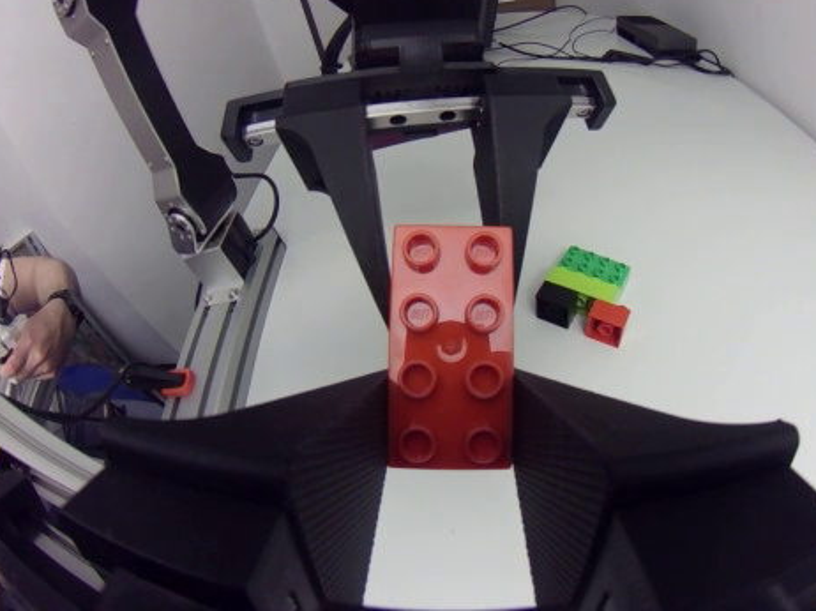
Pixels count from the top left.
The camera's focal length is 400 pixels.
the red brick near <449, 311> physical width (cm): 3.0
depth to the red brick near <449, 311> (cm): 9.9
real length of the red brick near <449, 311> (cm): 6.1
